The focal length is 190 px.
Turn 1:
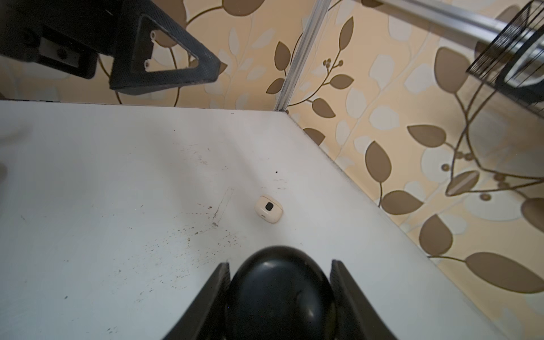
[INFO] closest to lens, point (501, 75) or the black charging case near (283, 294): the black charging case near (283, 294)
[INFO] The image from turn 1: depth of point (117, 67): 5.3 inches
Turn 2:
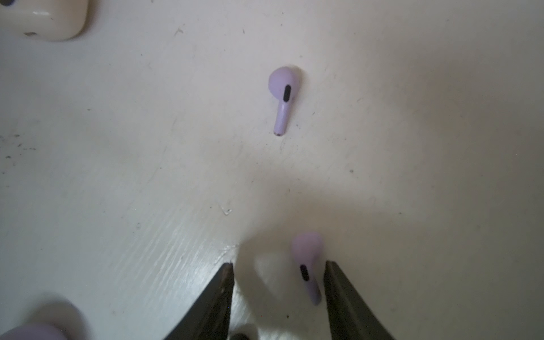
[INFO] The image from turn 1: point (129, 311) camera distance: 8.2 inches
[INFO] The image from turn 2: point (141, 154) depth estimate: 4.3 inches
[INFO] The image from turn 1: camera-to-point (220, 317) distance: 3.1 inches
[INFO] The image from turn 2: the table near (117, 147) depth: 4.3 inches
